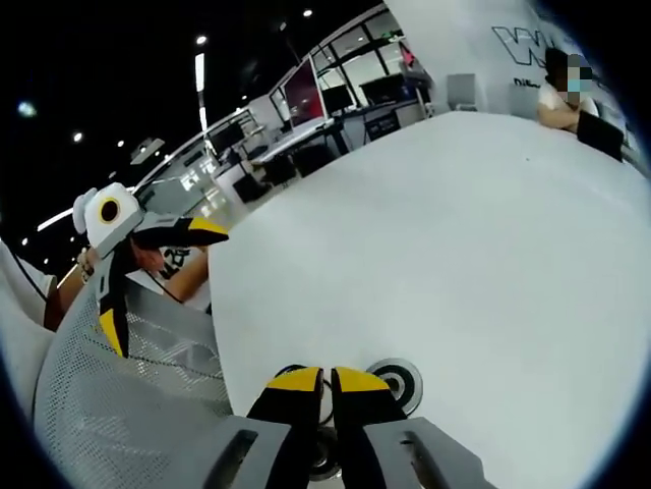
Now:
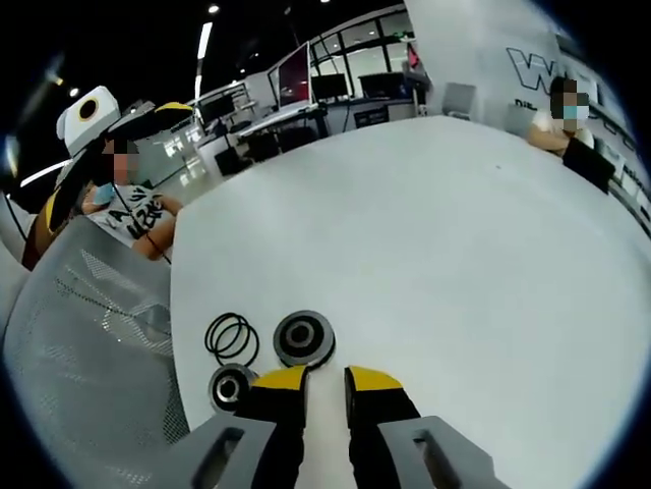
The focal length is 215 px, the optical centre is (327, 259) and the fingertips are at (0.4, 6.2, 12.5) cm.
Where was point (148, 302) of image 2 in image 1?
[182, 343]
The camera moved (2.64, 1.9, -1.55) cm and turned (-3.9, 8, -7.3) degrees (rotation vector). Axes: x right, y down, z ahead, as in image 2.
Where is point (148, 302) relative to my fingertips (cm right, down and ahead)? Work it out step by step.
Match in image 1: (182, 343)
Lens distortion: too large to triangulate
Depth by eye ≈ 20.9 cm
Right of the camera ≈ -24.0 cm
Down from the camera ≈ 5.6 cm
Offset = (right, down, depth) - fingertips = (-24.0, 5.6, 20.9) - (0.4, 6.2, 12.5) = (-24.4, -0.6, 8.4) cm
Between the fingers? no
